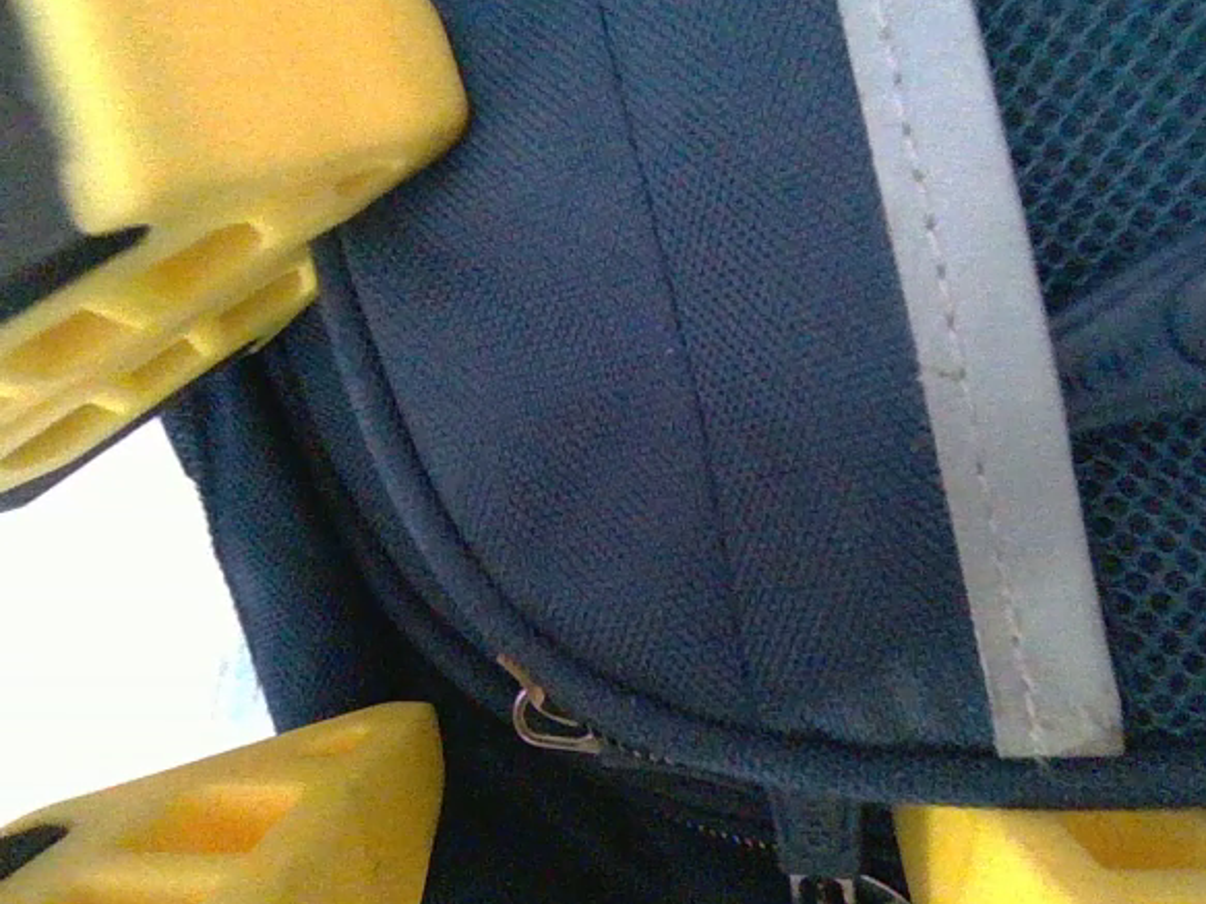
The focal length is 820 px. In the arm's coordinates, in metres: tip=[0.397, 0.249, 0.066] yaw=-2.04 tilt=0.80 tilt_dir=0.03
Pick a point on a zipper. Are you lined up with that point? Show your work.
Zipper: pixel (842, 900)
Spot straight below the gripper: (669, 745)
Offset right in the picture ≈ 0.017 m
Offset up in the picture ≈ -0.016 m
Picture right, in the arm's axes = (cos(yaw), sin(yaw)) = (cos(-2.04), sin(-2.04)) = (-0.452, -0.892)
Picture up, in the arm's axes = (-sin(yaw), cos(yaw)) = (0.892, -0.452)
Move = offset right × picture right + offset up × picture up = 0.017 × (-0.452, -0.892) + (-0.016) × (0.892, -0.452) = (-0.022, -0.008) m
New position = tip + move = (0.397, 0.249) + (-0.022, -0.008) = (0.375, 0.241) m
Distance to move = √((-0.022)² + (-0.008)²) = 0.023 m
Lined up (within 0.02 m)? 0.023 ≥ 0.02, so no
